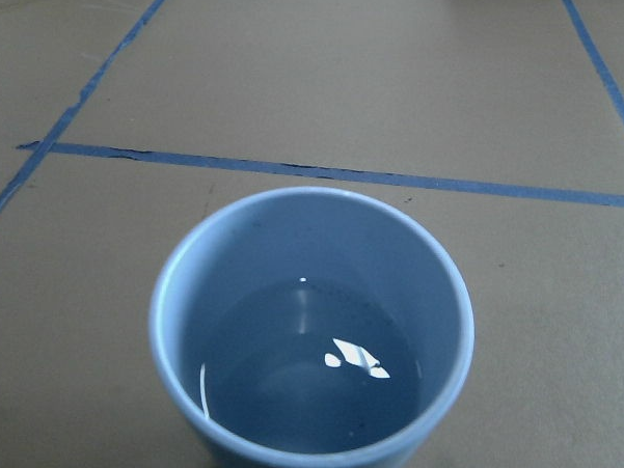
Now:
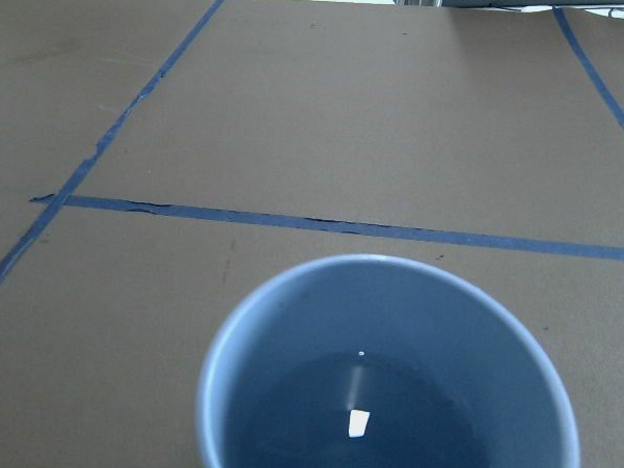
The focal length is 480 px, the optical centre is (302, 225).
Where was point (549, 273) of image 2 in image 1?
[511, 215]
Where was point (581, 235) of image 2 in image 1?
[546, 179]
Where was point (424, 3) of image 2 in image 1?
out of view
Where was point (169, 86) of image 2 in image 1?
[152, 34]
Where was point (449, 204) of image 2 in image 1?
[421, 150]
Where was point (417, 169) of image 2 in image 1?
[394, 116]
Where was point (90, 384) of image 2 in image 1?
[77, 315]
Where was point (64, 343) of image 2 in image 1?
[52, 280]
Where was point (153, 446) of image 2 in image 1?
[134, 368]
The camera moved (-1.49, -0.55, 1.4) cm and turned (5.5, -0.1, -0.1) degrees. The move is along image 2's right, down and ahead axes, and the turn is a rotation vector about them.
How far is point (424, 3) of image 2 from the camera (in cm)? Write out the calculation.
In image 1: out of view, so can't triangulate
Depth by eye ≈ 59.8 cm
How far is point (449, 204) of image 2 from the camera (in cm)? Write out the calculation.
In image 1: (421, 150)
Lens distortion: small
With the camera's turn undone = (421, 150) rotated by (-5.5, 0.1, 0.1) degrees = (421, 197)
Parallax in x = 421 - 449 = -28 px
Pixels from centre = 421 - 302 = 119 px
Depth = (focal length · move right - pixels from centre · move ahead) / parallax = (480 · (-1.49) - 119 · 1.4) / (-28) = (-715.2 - 166.6) / (-28) = -881.8 / (-28) = 31.5 cm
